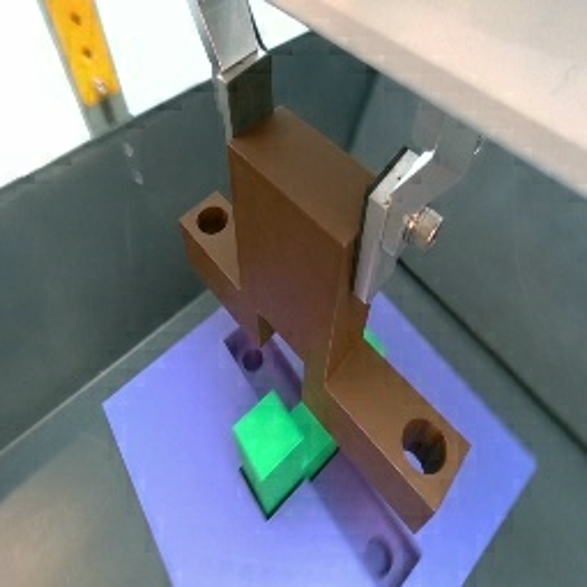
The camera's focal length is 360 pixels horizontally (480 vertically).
Prompt: What's the straight distance from the surface at (431,461) over to the surface at (123,523)? A rough figure will do.
Response: Around 24 cm, point to point.

Prompt: Tell me how far it is between the surface at (109,309) and the surface at (166,58). A rough figure will do.
Response: It comes to 19 cm.

Prompt: Is the surface at (166,58) nearer the camera than the surface at (49,291) is? (yes/no)
Response: no

Prompt: Determine the distance from the surface at (415,35) to the surface at (54,169). A rough figure will do.
Response: Looks like 29 cm.

